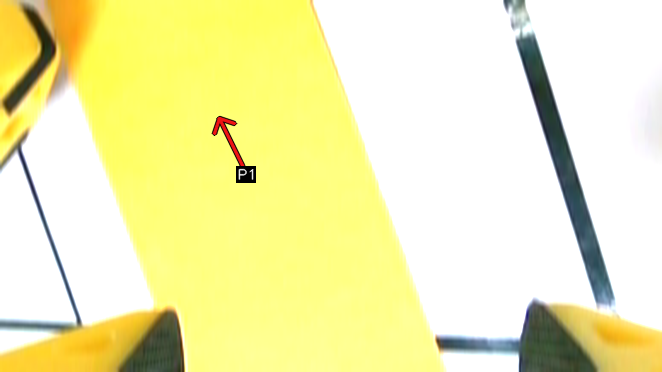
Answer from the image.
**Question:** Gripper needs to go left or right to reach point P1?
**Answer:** left

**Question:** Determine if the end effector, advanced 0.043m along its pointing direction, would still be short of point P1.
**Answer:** Yep.

